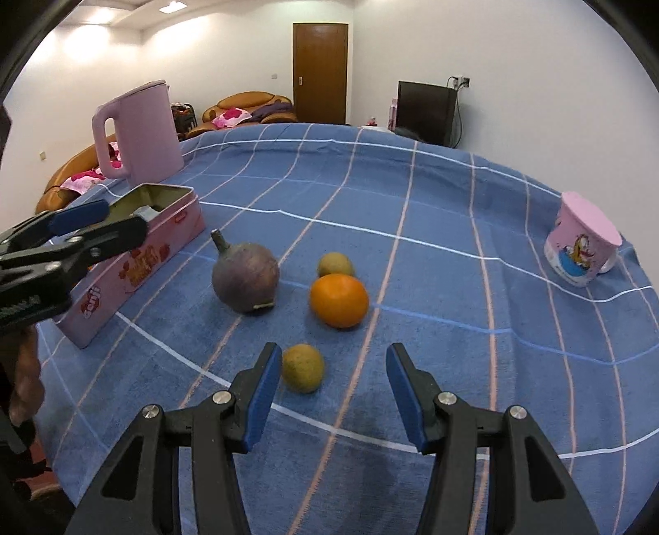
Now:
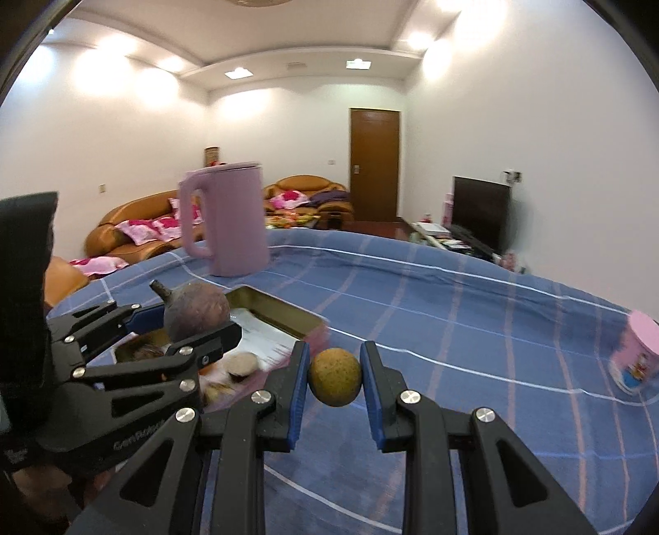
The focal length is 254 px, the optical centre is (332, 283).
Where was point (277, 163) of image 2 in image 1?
[218, 85]
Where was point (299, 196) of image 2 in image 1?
[241, 113]
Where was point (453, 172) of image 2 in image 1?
[399, 77]
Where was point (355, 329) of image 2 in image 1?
[237, 201]
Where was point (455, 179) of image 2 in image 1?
[400, 84]
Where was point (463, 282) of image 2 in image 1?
[360, 151]
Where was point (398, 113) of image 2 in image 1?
[346, 25]
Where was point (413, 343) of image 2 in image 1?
[290, 205]
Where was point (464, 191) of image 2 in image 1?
[409, 94]
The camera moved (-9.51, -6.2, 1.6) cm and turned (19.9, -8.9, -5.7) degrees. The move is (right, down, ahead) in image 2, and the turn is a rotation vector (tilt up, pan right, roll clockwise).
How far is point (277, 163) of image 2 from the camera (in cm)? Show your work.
In image 1: (218, 85)
Lens distortion: too large to triangulate
Depth ~ 396.4 cm
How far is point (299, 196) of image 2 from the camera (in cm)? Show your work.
In image 1: (241, 113)
Lens distortion: too large to triangulate
Depth ~ 348.7 cm
